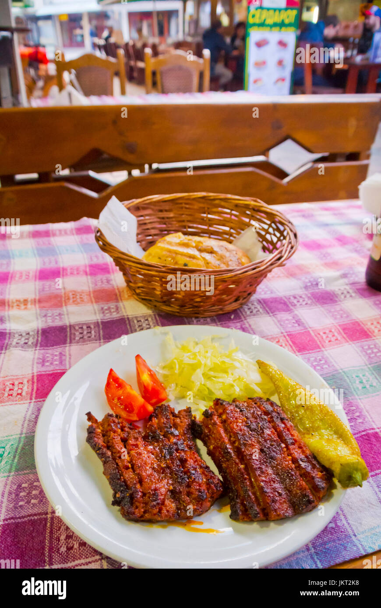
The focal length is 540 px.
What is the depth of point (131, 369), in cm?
51.0
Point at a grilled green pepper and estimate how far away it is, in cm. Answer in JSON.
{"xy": [320, 428], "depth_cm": 43.9}
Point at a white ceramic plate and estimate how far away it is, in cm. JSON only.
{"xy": [93, 488], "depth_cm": 40.5}
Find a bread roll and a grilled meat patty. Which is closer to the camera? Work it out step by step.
Bread roll: at (195, 253), depth ≈ 59.1 cm
Grilled meat patty: at (262, 459), depth ≈ 41.2 cm
Depths: 41.2 < 59.1
Closer to the camera: grilled meat patty
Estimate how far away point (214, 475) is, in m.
0.410
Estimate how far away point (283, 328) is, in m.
0.598
